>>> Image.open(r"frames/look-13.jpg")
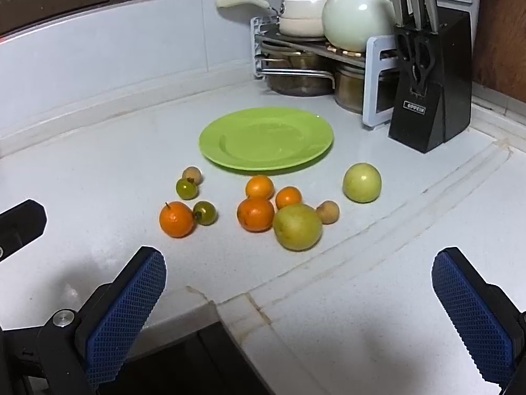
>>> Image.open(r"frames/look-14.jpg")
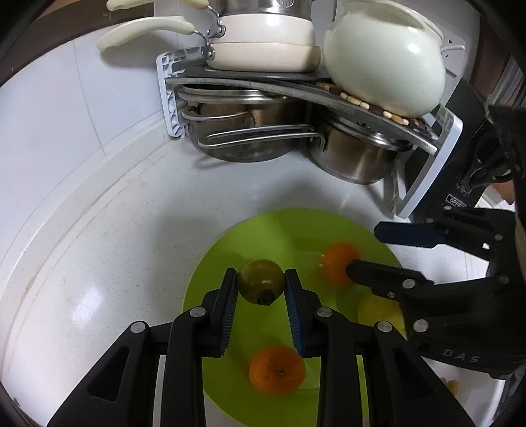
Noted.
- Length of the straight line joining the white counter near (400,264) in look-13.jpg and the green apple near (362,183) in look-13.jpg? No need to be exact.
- 113 millimetres
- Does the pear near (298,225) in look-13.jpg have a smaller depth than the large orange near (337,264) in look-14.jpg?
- no
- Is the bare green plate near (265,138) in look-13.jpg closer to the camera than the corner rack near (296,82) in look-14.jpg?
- no
